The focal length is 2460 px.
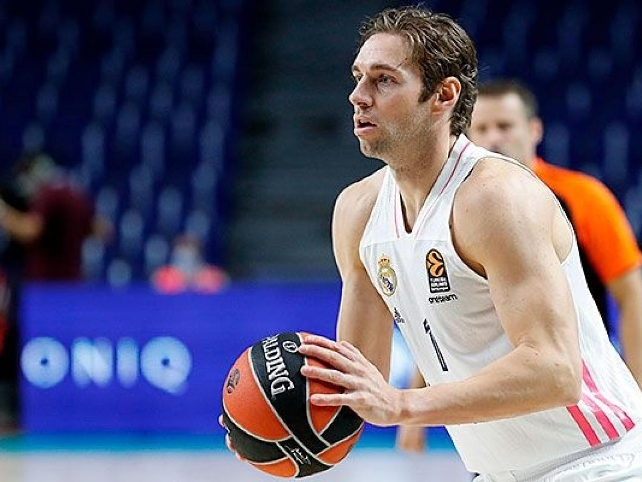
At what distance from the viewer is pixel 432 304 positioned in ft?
17.1

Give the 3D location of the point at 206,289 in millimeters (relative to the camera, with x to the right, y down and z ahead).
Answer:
(-779, 333, 16731)

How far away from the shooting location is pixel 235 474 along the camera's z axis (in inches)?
525

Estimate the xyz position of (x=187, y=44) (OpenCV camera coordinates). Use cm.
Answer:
(-146, -215, 2702)

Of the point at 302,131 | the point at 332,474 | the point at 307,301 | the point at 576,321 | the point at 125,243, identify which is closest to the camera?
the point at 576,321

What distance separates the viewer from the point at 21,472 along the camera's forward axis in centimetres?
1361

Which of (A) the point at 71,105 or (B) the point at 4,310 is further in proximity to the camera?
(A) the point at 71,105

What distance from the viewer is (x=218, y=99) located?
25.6 metres

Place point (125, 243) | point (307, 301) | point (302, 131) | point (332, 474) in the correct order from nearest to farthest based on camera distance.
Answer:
1. point (332, 474)
2. point (307, 301)
3. point (125, 243)
4. point (302, 131)

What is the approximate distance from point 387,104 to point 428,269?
0.36m

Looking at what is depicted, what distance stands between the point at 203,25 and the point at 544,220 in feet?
74.8

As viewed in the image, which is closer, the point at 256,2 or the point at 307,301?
the point at 307,301

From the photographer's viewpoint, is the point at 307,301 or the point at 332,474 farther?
the point at 307,301

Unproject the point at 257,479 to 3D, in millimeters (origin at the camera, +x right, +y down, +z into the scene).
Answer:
(-333, 1248, 12903)

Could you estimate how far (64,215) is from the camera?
17433 mm

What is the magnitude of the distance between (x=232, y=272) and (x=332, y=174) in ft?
8.06

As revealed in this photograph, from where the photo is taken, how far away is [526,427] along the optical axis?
5263mm

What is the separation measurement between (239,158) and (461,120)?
65.8ft

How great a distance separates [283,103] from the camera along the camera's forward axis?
1039 inches

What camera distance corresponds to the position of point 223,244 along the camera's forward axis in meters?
23.3

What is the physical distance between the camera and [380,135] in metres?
5.16

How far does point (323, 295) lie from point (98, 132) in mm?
8320

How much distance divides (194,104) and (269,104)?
1.21m
